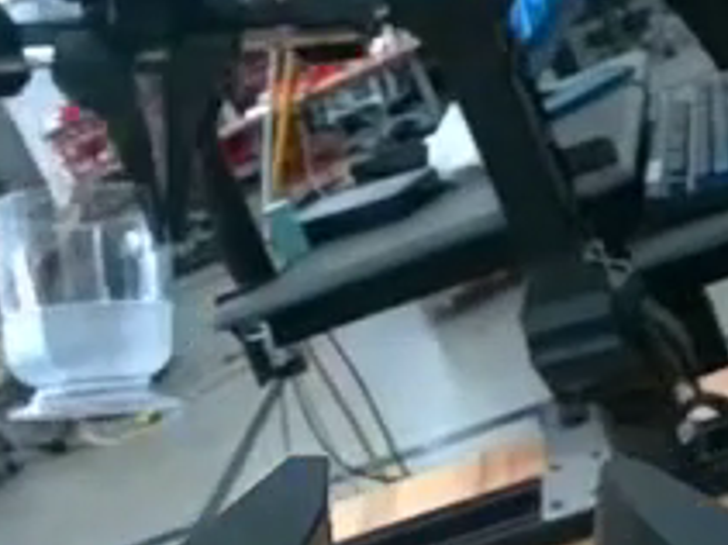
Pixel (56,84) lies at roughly 44.1 cm from the camera.
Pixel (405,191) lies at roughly 123.8 cm from the camera.
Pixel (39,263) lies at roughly 43.3 cm from the camera.
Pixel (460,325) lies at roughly 401.5 cm from the camera.
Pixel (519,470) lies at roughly 85.4 cm from the camera.
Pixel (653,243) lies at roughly 103.3 cm from the camera.
